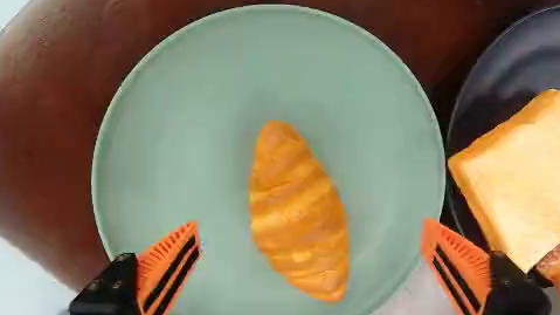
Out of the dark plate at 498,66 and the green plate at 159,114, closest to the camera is the green plate.
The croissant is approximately 6 cm in width.
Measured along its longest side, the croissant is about 12 cm.
